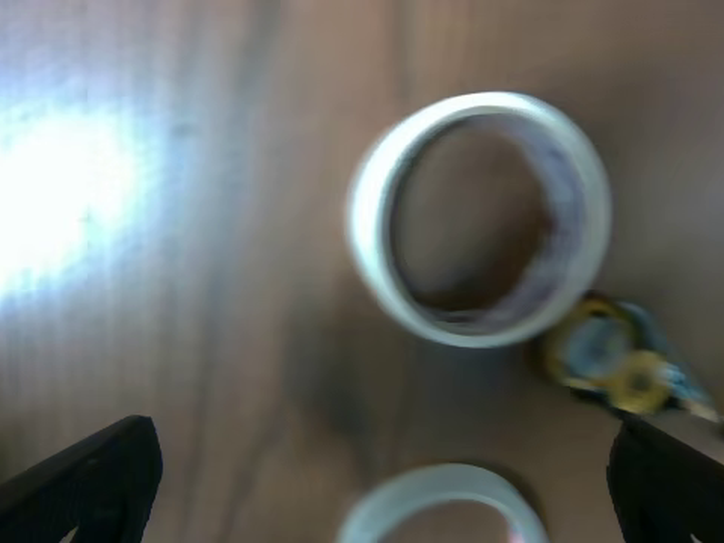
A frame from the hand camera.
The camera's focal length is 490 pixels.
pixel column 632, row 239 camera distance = 20.7 cm
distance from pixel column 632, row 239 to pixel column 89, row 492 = 21.1 cm
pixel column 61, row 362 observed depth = 18.1 cm
